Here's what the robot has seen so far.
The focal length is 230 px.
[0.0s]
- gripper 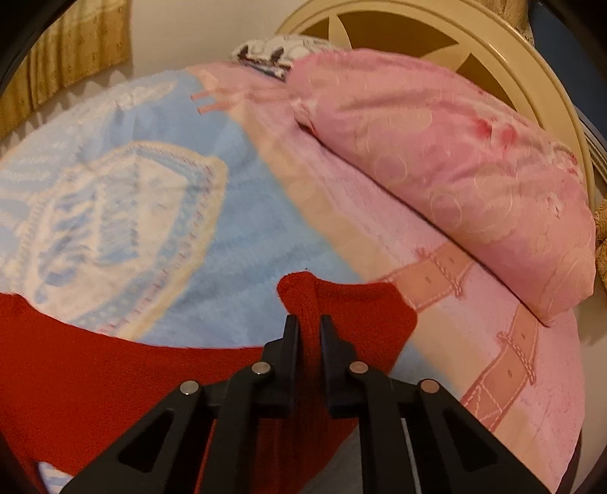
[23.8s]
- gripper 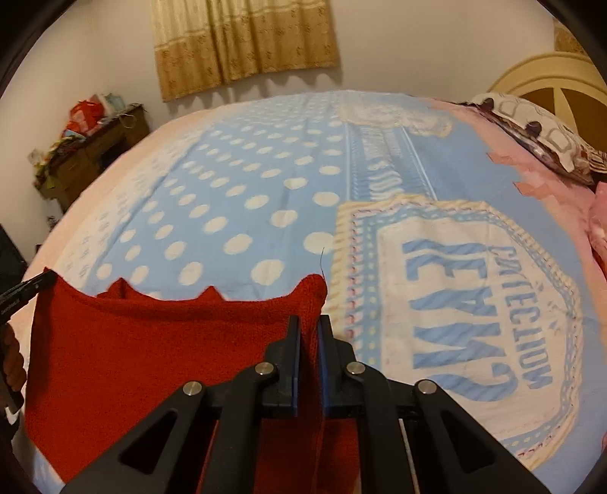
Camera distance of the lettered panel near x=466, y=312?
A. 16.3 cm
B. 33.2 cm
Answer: A
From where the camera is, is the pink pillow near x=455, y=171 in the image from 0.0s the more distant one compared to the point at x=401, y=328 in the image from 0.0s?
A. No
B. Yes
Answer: B
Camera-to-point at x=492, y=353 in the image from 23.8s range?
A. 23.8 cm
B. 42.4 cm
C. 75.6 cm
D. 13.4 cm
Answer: D
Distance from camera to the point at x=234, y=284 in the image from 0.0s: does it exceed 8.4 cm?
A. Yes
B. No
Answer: A
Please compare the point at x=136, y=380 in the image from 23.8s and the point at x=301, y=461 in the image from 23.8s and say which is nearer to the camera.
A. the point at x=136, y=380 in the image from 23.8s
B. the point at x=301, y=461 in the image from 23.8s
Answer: B
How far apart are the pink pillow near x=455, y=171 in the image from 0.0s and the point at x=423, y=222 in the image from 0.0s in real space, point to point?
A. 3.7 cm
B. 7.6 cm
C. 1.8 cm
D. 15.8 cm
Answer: B
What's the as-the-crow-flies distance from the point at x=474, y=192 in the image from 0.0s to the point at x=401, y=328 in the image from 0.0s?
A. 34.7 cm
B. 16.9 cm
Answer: B
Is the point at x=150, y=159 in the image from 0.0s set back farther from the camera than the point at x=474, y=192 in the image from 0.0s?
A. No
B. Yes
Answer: B
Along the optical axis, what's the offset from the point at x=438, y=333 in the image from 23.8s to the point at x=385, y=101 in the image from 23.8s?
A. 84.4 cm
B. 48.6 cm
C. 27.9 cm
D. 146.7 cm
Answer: B
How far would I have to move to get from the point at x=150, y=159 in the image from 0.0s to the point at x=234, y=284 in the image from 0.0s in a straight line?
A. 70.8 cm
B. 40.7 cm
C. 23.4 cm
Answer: C
